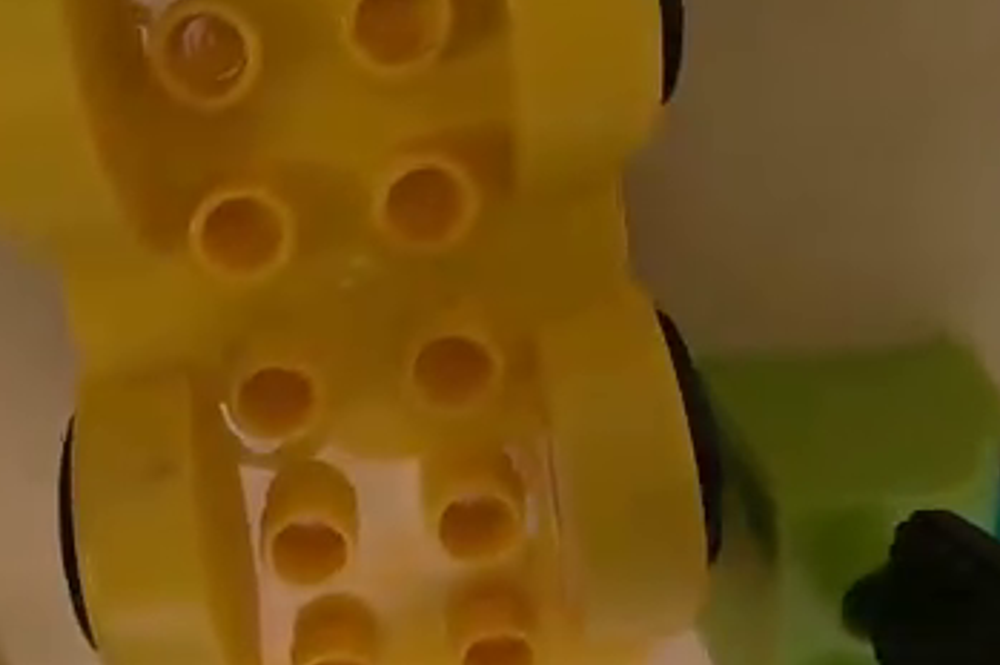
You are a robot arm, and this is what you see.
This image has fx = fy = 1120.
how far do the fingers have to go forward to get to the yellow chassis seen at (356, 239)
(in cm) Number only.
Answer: 1.5
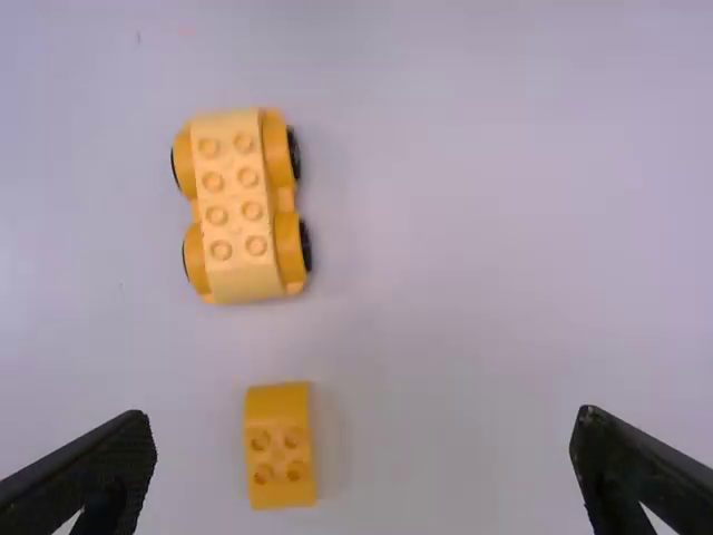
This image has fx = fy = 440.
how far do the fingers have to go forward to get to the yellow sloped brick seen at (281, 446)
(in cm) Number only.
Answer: 8.1
